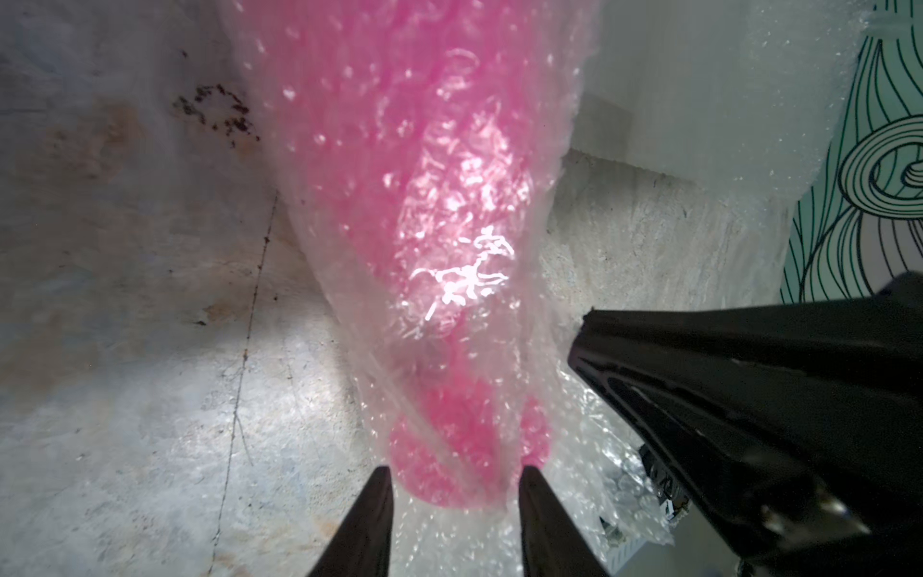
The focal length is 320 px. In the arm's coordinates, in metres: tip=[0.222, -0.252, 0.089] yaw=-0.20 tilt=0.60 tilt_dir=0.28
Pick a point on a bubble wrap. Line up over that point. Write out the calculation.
Bubble wrap: at (440, 70)
Spot straight below the gripper: (374, 372)
Error right in the picture: about -0.008 m, after correcting for the viewing angle (in raw pixels, the point is right of the landing spot)
Error up in the picture: about 0.096 m
Picture right, in the arm's axes = (cos(yaw), sin(yaw)) = (cos(-0.20), sin(-0.20)) = (0.980, -0.199)
Picture up, in the arm's axes = (-sin(yaw), cos(yaw)) = (0.199, 0.980)
Move = error right * picture right + error up * picture up = -0.008 * (0.980, -0.199) + 0.096 * (0.199, 0.980) = (0.011, 0.096) m
Target = tip + move = (0.222, -0.252) + (0.011, 0.096) = (0.233, -0.156) m
Distance to move = sqrt(0.011^2 + 0.096^2) = 0.097 m
Lined up to begin with (within 0.02 m)? 0.097 >= 0.02, so no
